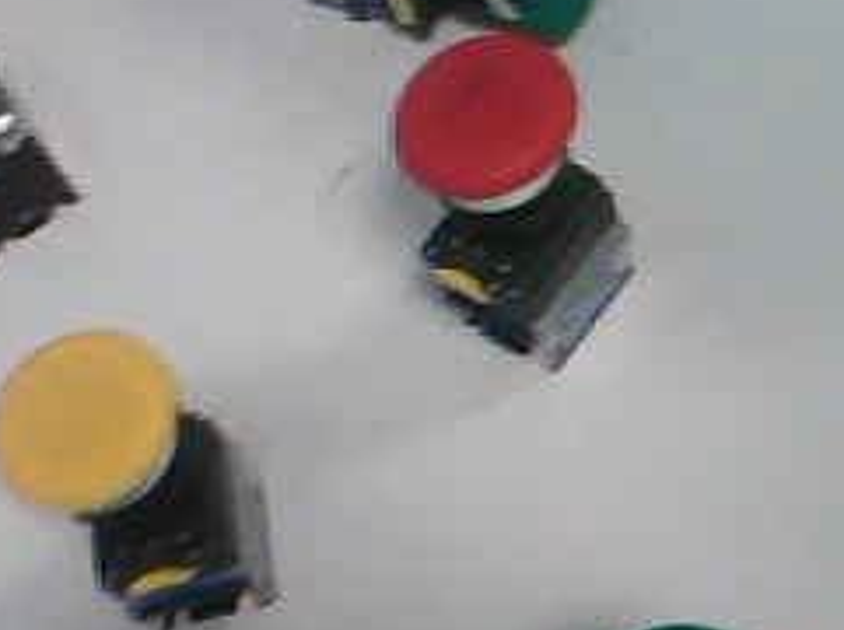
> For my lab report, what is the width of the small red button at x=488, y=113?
3.8 cm
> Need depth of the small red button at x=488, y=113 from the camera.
34.1 cm
